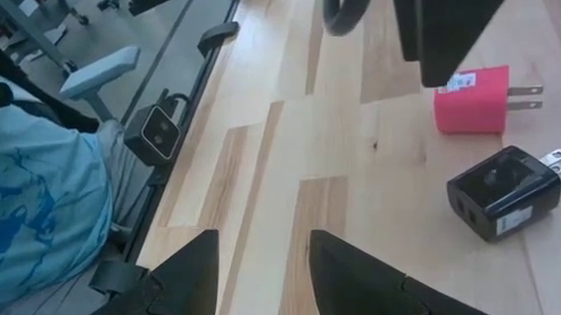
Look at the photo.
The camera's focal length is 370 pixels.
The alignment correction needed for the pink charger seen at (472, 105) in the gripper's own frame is 14 cm to the right and 2 cm up.
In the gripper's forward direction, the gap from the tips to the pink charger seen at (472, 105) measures 13 cm.
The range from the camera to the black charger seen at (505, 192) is 18 cm.
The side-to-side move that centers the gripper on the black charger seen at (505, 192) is 13 cm to the right.
